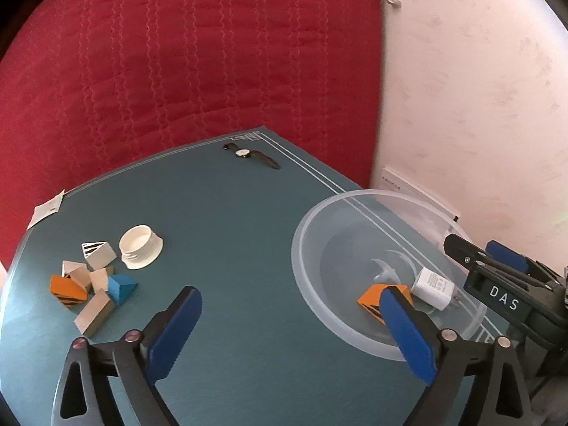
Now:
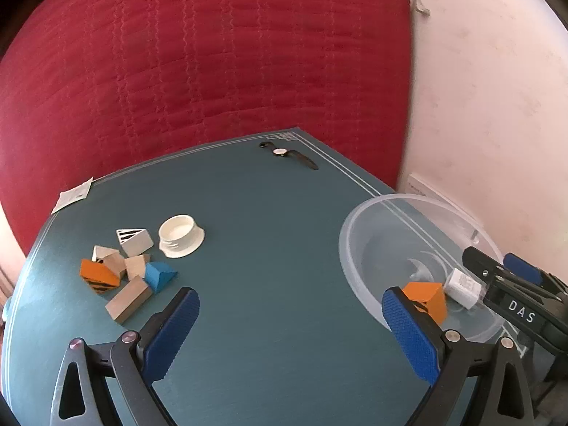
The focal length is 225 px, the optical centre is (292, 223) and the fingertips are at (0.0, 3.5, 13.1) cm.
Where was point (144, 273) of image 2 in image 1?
[107, 286]
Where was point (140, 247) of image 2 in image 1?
[104, 260]
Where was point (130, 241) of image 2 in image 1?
[93, 255]
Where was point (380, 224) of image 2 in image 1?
[342, 222]
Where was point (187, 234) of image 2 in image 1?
[145, 245]
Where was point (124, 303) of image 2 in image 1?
[90, 317]
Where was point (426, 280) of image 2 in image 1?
[392, 281]
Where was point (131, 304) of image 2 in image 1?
[96, 318]
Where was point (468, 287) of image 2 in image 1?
[438, 287]
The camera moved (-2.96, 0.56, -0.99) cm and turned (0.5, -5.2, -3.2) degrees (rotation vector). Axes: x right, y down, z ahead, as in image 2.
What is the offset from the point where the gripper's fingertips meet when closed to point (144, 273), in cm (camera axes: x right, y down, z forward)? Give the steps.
Match in image 1: (107, 286)
Lens distortion: too large to triangulate
Depth: about 21.8 cm
Right of the camera: about -17.3 cm
Down from the camera: about 5.8 cm
From the fingertips = (right, down, depth) - fingertips = (-17.3, 5.8, 21.8) - (0.0, 3.5, 13.1) = (-17.3, 2.3, 8.7) cm
Between the fingers? no
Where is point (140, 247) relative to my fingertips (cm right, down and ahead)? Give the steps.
Match in image 1: (104, 260)
Lens distortion: too large to triangulate
Depth: about 24.9 cm
Right of the camera: about -20.3 cm
Down from the camera: about 3.2 cm
From the fingertips = (right, down, depth) - fingertips = (-20.3, 3.2, 24.9) - (0.0, 3.5, 13.1) = (-20.3, -0.3, 11.8) cm
Between the fingers? no
